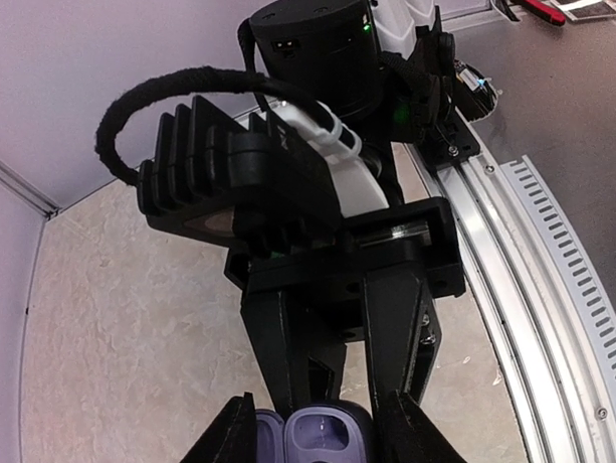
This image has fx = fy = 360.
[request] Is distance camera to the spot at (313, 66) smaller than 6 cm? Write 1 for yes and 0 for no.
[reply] 0
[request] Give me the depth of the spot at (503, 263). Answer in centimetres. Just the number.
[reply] 30.6
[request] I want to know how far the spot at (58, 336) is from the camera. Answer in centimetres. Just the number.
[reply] 45.5
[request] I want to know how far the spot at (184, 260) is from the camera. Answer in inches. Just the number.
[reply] 17.2
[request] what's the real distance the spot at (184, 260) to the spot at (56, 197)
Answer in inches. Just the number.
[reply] 19.5
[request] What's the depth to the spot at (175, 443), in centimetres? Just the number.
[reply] 32.1
